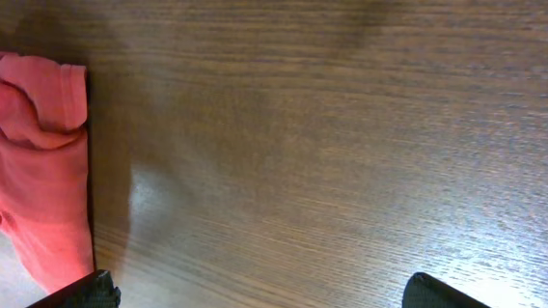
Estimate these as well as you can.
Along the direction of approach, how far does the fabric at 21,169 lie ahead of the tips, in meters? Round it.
About 0.14 meters along the axis.

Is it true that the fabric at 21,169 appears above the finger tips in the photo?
Yes.

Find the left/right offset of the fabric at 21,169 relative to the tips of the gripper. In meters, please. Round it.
Should be 0.18 meters left.

